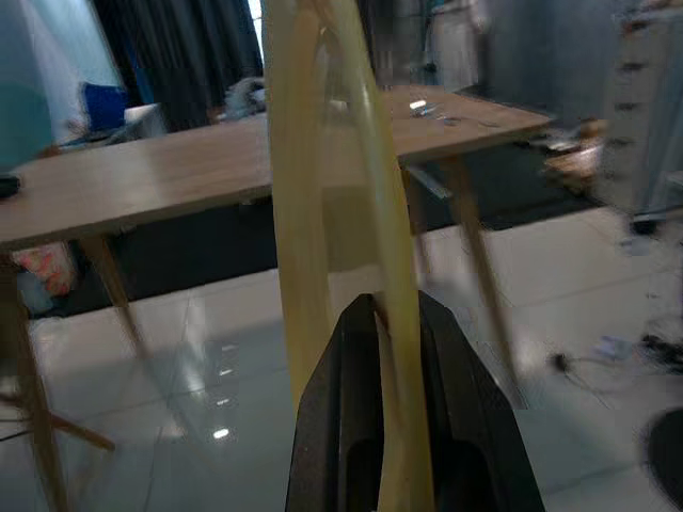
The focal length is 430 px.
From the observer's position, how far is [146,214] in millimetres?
631

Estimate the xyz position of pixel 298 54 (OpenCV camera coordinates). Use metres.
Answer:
(-0.014, -0.064, 0.140)

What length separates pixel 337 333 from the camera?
0.270 ft

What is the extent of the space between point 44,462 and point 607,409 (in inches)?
44.57

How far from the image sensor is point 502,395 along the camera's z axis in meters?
0.072

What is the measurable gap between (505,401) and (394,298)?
0.025 m

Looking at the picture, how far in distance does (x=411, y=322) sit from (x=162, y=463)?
3.678ft

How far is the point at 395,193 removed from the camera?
0.234 feet

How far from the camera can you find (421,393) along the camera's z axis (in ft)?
0.239

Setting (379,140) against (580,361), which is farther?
(580,361)

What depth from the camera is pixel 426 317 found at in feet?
0.266

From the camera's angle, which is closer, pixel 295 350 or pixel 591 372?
pixel 295 350

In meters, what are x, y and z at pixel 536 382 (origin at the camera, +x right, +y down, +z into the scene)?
(0.457, 0.307, 1.011)

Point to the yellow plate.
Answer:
[321, 214]

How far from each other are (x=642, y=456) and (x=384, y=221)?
103.2 centimetres

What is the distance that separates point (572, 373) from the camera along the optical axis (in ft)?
3.333

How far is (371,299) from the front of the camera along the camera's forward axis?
9.5 centimetres
